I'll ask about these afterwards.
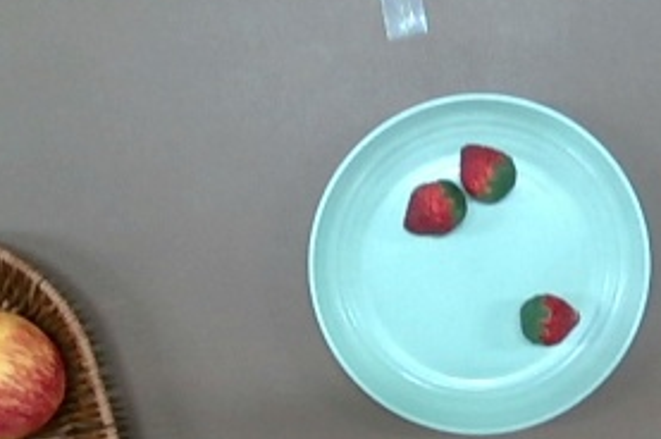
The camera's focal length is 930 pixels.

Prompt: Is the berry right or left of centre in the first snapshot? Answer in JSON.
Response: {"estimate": "right"}

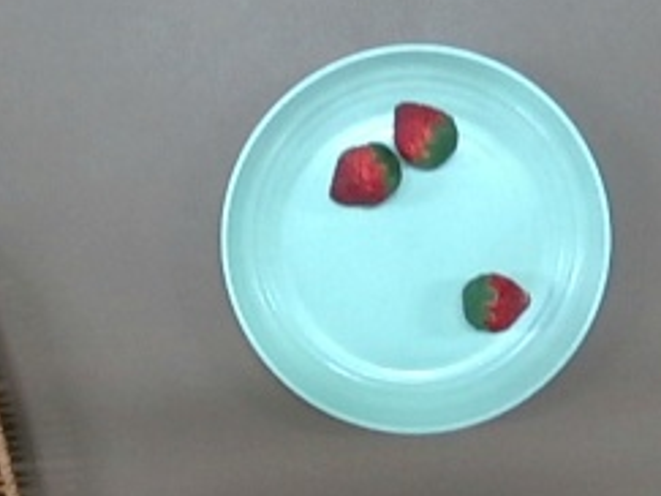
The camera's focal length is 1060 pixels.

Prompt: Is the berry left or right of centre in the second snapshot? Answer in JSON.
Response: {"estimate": "right"}

